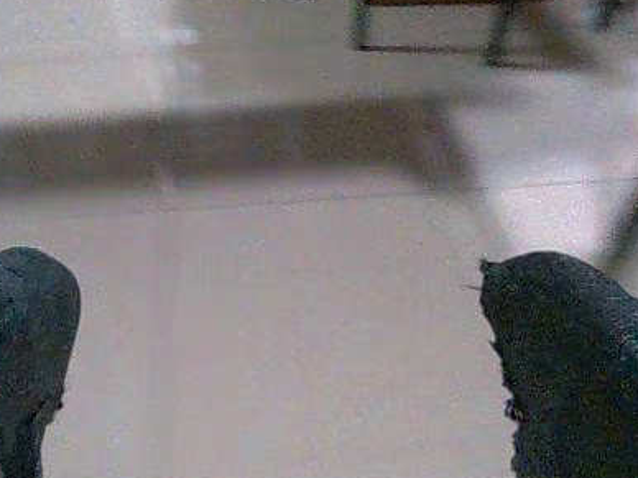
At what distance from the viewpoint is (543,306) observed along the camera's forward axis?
0.090 meters

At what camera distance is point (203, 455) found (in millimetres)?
863

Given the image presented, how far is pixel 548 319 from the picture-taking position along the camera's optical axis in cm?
8.8

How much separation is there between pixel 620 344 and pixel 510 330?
20 mm

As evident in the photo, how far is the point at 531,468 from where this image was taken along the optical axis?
9.0 cm

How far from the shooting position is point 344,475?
2.820 ft

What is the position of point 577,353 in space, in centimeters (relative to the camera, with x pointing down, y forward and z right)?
(1.3, 8.1, 3.0)

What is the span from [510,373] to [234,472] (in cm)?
81.9

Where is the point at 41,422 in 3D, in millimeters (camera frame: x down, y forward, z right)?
(23, 79, -34)

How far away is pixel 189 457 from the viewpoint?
86.0cm

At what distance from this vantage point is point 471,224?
3.818 ft

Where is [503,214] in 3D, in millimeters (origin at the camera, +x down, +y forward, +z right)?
(-42, 1184, 315)

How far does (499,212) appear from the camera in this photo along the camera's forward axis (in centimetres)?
118.6

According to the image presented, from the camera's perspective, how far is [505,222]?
3.843ft
